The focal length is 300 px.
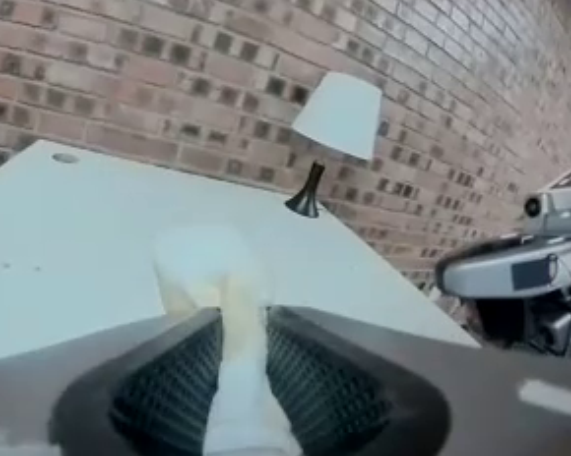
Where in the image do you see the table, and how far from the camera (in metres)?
(50, 248), 0.305 metres

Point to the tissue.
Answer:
[241,358]

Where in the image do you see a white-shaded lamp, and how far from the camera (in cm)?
(335, 126), 64.6 cm

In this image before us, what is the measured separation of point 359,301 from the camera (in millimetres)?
498

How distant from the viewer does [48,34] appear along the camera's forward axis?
0.439 metres

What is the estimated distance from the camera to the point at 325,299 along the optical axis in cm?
47.0

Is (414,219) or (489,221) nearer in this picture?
(414,219)

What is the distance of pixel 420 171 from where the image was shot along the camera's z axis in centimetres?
109.9

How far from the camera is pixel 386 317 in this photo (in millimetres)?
482

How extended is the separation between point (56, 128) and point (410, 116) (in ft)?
3.523

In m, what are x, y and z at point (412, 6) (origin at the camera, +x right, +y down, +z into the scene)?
(0.435, -0.672, 0.765)

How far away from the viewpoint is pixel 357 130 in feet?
2.162

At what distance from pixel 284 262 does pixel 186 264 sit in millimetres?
405

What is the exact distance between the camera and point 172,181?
0.648 m

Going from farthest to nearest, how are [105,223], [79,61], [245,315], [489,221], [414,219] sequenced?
[489,221], [414,219], [79,61], [105,223], [245,315]

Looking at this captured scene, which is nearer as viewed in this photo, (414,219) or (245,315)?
(245,315)

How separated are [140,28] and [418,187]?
108.3 cm

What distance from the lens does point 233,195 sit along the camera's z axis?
0.727 metres

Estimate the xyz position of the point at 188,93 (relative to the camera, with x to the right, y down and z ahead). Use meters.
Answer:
(-0.232, -0.324, 0.643)

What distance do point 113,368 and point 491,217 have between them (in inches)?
72.80
